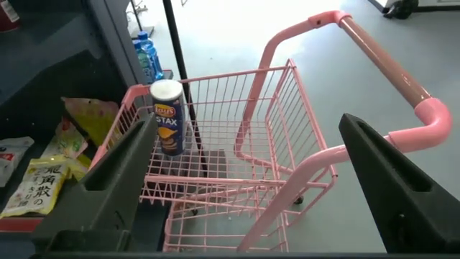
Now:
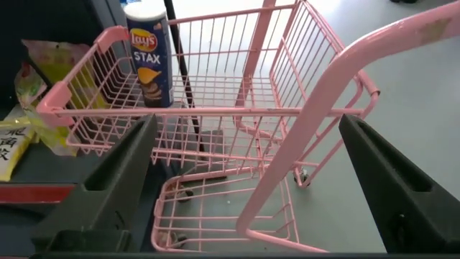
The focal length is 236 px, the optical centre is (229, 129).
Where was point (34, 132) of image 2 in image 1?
[68, 169]
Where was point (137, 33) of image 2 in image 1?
[160, 107]
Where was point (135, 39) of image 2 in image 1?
[158, 110]
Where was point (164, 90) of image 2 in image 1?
[178, 142]
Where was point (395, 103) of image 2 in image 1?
[385, 125]
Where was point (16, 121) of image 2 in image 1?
[52, 158]
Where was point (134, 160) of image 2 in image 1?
on the gripper
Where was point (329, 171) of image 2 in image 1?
[321, 192]
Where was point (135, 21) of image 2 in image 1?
[159, 100]
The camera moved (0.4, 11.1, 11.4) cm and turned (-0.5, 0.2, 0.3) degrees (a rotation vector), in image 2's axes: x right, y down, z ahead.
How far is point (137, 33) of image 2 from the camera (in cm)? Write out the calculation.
In image 1: (160, 107)
Lens distortion: small
With the camera's turn undone = (160, 107) rotated by (0.5, -0.2, -0.3) degrees = (159, 105)
Disparity in y = 105 - 33 = 72 px
Pixels from centre = 105 - 129 = -24 px
Depth = (focal length · move down - pixels from centre · move ahead) / disparity = (236 · 11.1 - (-24) · 11.4) / 72 = (2619.6 - (-273.6)) / 72 = 2893.2 / 72 = 40.2 cm
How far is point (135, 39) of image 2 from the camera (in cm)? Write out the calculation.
In image 1: (158, 110)
Lens distortion: small
With the camera's turn undone = (158, 110) rotated by (0.5, -0.2, -0.3) degrees = (157, 108)
Disparity in y = 108 - 39 = 69 px
Pixels from centre = 108 - 129 = -21 px
Depth = (focal length · move down - pixels from centre · move ahead) / disparity = (236 · 11.1 - (-21) · 11.4) / 69 = (2619.6 - (-239.4)) / 69 = 2859 / 69 = 41.4 cm
